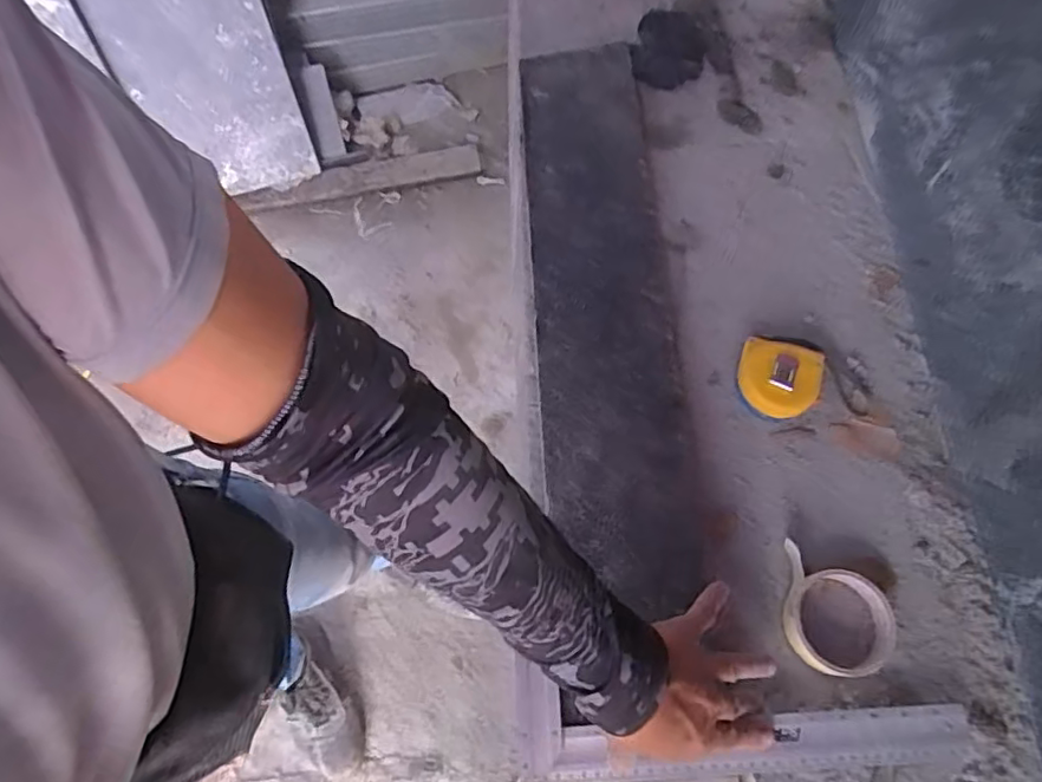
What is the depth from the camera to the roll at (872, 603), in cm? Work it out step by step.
Opposite edges: (787, 537), (877, 672)
True span parallel to the image plane ≈ 13.6 cm
Span in the image = √((877 - 787)² + (672 - 537)²) = 162 px
Focal length ≈ 670 px
Depth = focal length · true span / span in the image = 670 · 13.6 / 162 = 56.2 cm
